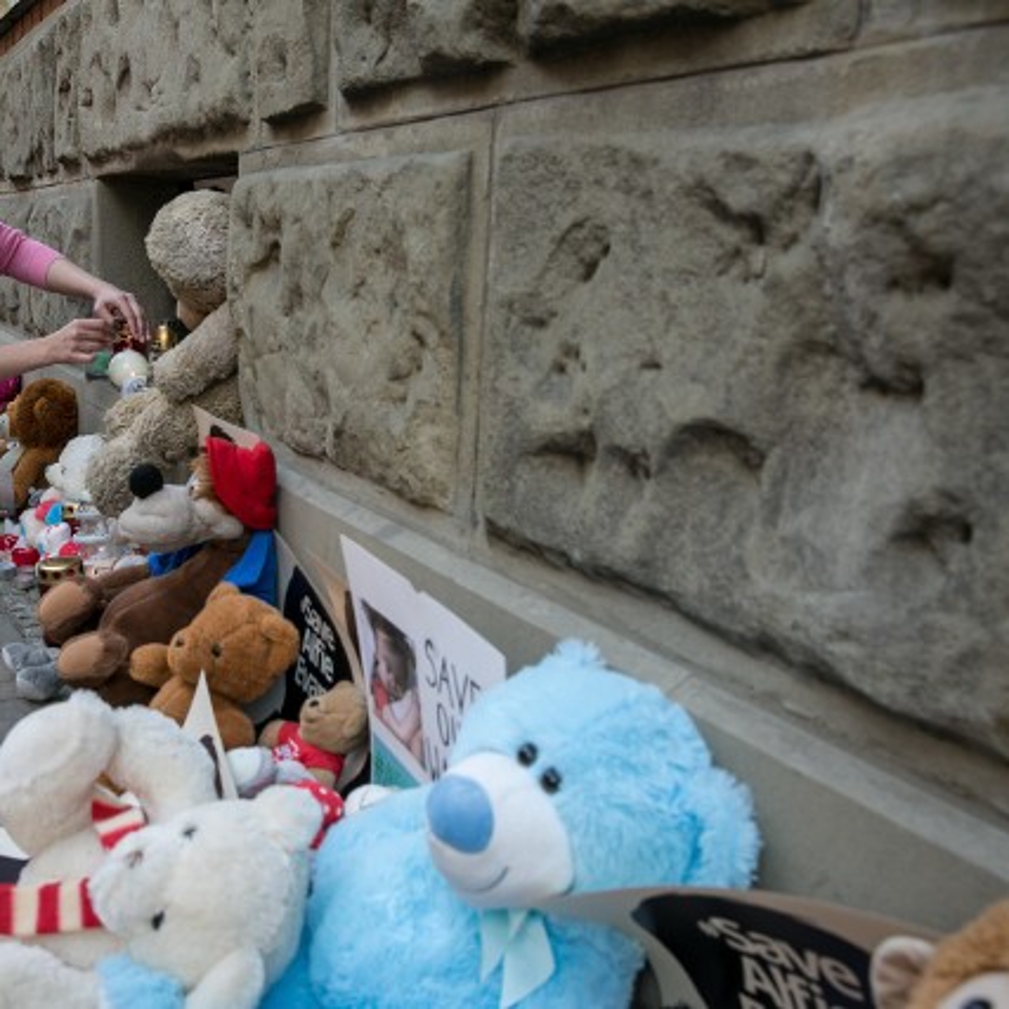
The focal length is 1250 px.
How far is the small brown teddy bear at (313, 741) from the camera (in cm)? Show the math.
Opposite edges: (261, 745), (357, 684)
True size ≈ 19.1 cm
Apparent size = √((357 − 261)² + (745 − 684)²) = 114 px
Depth = focal length × true size ÷ apparent size = 1250 × 19.1 ÷ 114 = 209.4 cm
